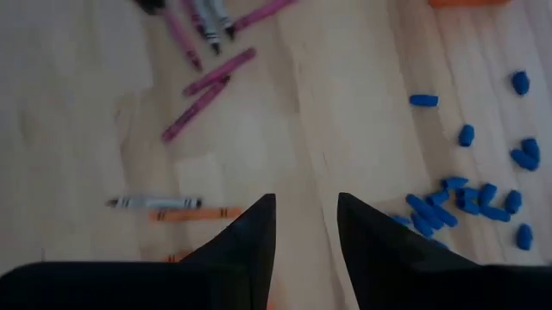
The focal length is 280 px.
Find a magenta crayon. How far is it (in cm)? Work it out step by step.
Pixel: (213, 77)
Edge pixels: (184, 94), (255, 51)
Apparent size = √((255 − 184)² + (94 − 51)²) = 83 px
Physical size ≈ 8.3 cm
Depth = focal length × physical size / apparent size = 280 × 8.3 / 83 = 28.0 cm
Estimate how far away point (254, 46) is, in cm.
28.5
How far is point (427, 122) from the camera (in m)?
0.283
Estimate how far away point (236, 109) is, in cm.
28.1
